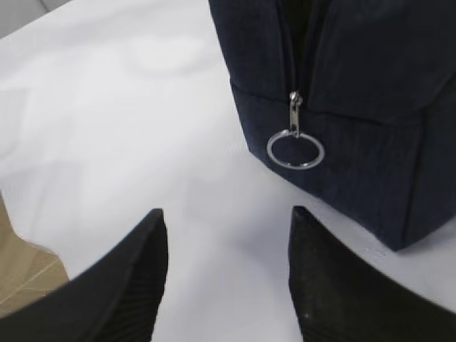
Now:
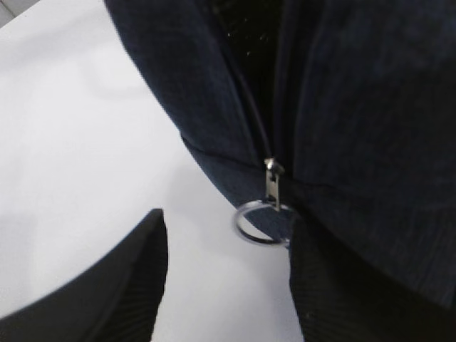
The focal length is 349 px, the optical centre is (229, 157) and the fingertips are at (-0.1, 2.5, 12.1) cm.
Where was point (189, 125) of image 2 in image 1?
[241, 69]
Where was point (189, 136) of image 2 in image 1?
[238, 80]
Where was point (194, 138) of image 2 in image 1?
[241, 82]
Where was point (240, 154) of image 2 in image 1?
[273, 92]
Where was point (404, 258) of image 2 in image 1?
[375, 166]
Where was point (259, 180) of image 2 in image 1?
[284, 112]
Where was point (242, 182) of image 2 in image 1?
[271, 115]
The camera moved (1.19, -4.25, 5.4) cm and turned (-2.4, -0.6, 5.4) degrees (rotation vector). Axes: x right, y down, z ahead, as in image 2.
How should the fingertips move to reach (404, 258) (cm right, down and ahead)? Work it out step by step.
Match in image 1: (375, 166)
Lens distortion: small
With the camera's turn undone = (375, 166) rotated by (2.4, 0.6, -5.4) degrees = (379, 137)
Parallax in y = 137 − 258 = -121 px
Pixels from centre = 137 − 157 = -20 px
Depth = (focal length × move down − pixels from centre × move ahead) ÷ parallax = (349 × (-4.25) − (-20) × 5.4) ÷ (-121) = (-1483.25 − (-108)) ÷ (-121) = -1375.25 ÷ (-121) = 11.4 cm
Right of the camera = (x − centre x) × depth ÷ focal length = (404 − 229) × 11.4 ÷ 349 = 5.7 cm
Down from the camera = (y − centre y) × depth ÷ focal length = (258 − 157) × 11.4 ÷ 349 = 3.3 cm
From the fingertips = (right, down, depth) − fingertips = (5.7, 3.3, 11.4) − (-0.1, 2.5, 12.1) = (5.8, 0.8, -0.7) cm
Between the fingers? no
